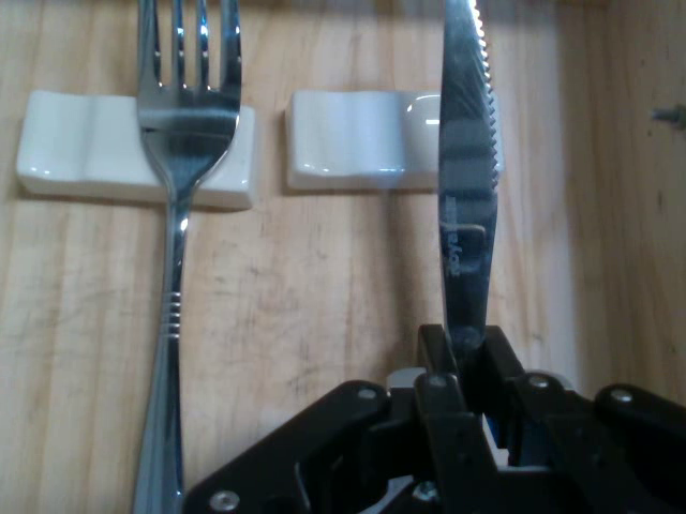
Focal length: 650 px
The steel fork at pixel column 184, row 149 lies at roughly 0.214 m from the camera.
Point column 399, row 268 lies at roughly 0.232 m from the camera.
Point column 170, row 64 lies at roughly 0.225 m from the camera.
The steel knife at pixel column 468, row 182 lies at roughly 0.171 m from the camera.
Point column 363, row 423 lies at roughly 0.128 m from the camera.
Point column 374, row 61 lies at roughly 0.251 m from the camera.
